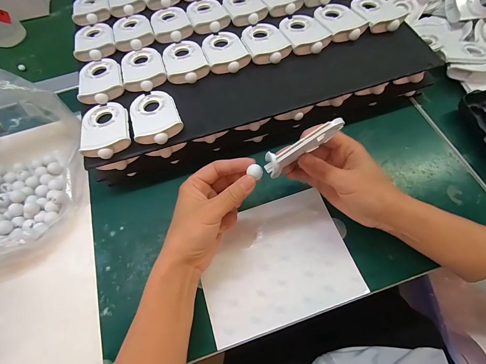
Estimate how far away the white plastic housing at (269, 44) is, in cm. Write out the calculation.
Edge pixels: (243, 44), (291, 44)
Physical span ≈ 6.9 cm
Span in pixels = 291 - 243 = 48 px
Focal length ≈ 260 px
Distance from the camera = focal length × physical span / span in pixels = 260 × 6.9 / 48 = 37.4 cm
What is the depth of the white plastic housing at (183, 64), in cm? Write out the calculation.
Edge pixels: (163, 62), (207, 62)
Physical span ≈ 6.2 cm
Span in pixels = 207 - 163 = 44 px
Distance from the camera = focal length × physical span / span in pixels = 260 × 6.2 / 44 = 36.6 cm
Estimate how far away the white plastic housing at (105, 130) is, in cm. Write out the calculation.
Edge pixels: (109, 102), (109, 158)
Physical span ≈ 7.0 cm
Span in pixels = 158 - 102 = 56 px
Distance from the camera = focal length × physical span / span in pixels = 260 × 7.0 / 56 = 32.5 cm
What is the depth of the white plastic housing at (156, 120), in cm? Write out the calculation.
Edge pixels: (131, 124), (183, 124)
Physical span ≈ 6.5 cm
Span in pixels = 183 - 131 = 52 px
Distance from the camera = focal length × physical span / span in pixels = 260 × 6.5 / 52 = 32.5 cm
